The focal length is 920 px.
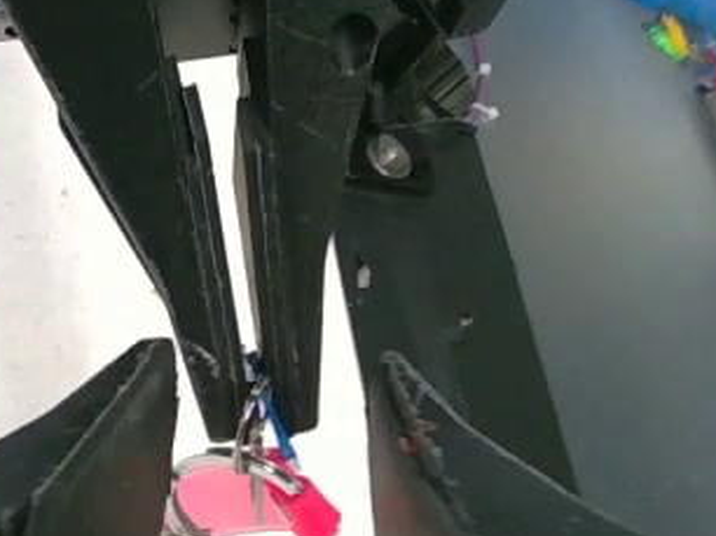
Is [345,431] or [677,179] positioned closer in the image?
[345,431]

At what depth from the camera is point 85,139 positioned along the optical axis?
0.435ft

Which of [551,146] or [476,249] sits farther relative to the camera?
[551,146]

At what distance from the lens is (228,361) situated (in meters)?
0.16

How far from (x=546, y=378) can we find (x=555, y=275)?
0.08 m

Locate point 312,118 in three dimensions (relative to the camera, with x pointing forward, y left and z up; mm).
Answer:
(136, 7, 22)

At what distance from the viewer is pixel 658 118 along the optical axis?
30.06 inches

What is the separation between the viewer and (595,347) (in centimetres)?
58.1

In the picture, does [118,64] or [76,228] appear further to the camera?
[76,228]

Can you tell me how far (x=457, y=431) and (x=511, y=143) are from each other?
21.07 inches

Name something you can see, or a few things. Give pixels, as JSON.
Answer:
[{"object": "keyring", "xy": [242, 523]}]

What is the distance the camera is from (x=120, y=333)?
1.282 feet

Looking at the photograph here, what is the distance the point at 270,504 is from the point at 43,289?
225 millimetres

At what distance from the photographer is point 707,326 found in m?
0.66

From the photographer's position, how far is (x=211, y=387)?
0.16 metres

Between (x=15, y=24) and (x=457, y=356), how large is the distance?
16.00 inches

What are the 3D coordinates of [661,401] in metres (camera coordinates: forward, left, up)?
(0.594, -0.191, -0.084)

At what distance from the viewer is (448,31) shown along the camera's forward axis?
0.52 meters
